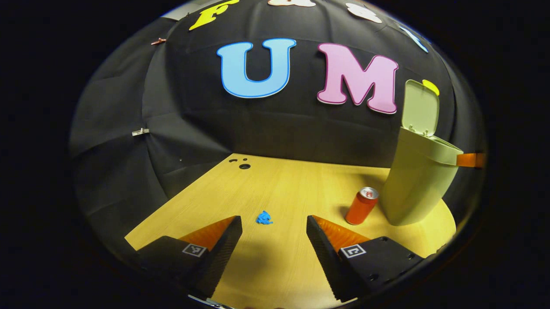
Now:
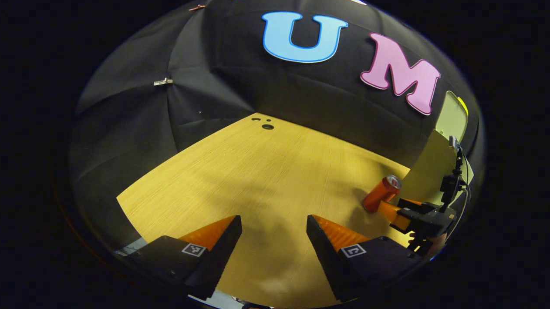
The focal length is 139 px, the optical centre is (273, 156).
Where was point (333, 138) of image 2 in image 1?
[308, 162]
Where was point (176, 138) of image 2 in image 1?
[163, 187]
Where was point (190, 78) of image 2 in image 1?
[166, 126]
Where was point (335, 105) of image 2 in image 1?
[301, 132]
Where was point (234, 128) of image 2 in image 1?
[214, 171]
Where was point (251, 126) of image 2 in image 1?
[230, 168]
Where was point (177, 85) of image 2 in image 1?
[154, 135]
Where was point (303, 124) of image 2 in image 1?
[277, 155]
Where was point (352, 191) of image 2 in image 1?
[333, 210]
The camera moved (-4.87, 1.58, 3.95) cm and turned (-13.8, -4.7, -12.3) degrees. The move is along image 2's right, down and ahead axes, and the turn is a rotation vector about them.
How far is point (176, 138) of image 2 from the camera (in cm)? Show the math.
Match in image 1: (163, 187)
Lens distortion: too large to triangulate
Estimated depth ≈ 62.4 cm
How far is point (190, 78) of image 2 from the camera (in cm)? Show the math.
Match in image 1: (166, 126)
Lens distortion: too large to triangulate
Estimated depth ≈ 50.4 cm
